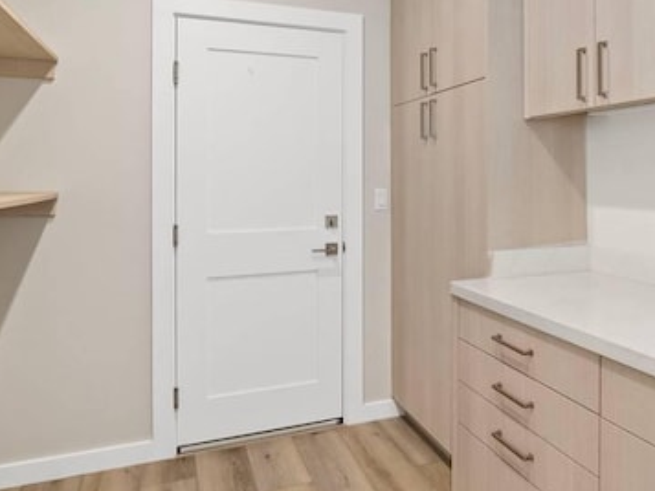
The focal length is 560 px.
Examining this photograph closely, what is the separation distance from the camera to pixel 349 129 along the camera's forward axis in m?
2.82

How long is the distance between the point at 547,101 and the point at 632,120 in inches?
13.3

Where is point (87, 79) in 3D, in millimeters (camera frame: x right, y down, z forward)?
(-1028, -727, 2516)

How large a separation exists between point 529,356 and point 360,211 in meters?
1.48

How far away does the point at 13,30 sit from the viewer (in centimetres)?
196

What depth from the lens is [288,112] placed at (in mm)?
2755

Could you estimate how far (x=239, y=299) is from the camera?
9.13 ft

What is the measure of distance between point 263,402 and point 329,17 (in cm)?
195

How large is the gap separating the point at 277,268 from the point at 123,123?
3.15ft

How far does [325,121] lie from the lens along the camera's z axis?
2808 mm

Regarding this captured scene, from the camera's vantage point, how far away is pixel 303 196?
281cm

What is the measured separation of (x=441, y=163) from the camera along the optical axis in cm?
237

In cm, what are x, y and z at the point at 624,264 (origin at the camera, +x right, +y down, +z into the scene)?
(113, 7, 200)

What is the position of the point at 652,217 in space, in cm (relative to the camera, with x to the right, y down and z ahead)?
(118, -10, 188)

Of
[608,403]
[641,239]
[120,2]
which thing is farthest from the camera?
[120,2]

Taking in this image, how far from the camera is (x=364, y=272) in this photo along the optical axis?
115 inches

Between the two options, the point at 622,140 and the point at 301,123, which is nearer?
the point at 622,140

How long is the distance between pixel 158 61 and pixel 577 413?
222cm

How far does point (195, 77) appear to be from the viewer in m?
2.63

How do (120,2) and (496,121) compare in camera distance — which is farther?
(120,2)

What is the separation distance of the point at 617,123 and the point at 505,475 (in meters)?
1.34

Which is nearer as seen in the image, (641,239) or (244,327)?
(641,239)

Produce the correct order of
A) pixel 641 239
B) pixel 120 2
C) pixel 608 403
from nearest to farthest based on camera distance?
pixel 608 403 < pixel 641 239 < pixel 120 2
